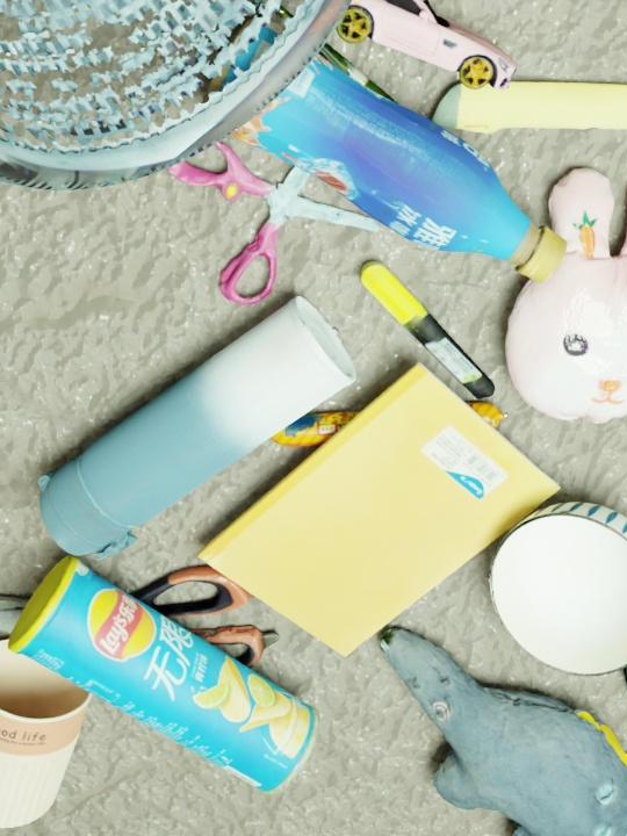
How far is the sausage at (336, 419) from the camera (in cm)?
70.4
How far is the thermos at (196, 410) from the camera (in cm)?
67.6
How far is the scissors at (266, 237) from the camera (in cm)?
64.5
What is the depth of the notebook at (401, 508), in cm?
72.2
